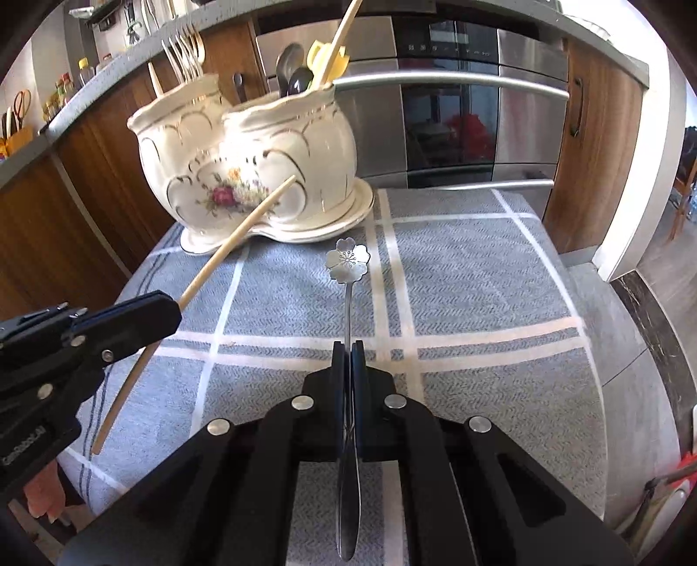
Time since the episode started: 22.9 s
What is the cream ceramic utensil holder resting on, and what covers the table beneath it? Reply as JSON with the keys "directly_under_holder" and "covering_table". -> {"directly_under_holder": "matching cream saucer", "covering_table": "grey plaid cloth"}
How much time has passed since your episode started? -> 22.9 seconds have passed since the episode started.
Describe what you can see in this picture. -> In a kitchen with wooden cabinets and a built-in oven, a silver piece of cutlery with a flower-shaped end is between black gripper jaws above a grey plaid cloth, near a wooden stick and a floral ceramic pot of utensils.
From this photo, how wide is the object at (348, 260)? In m, please. Answer in JSON. -> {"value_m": 0.024}
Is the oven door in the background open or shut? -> Shut
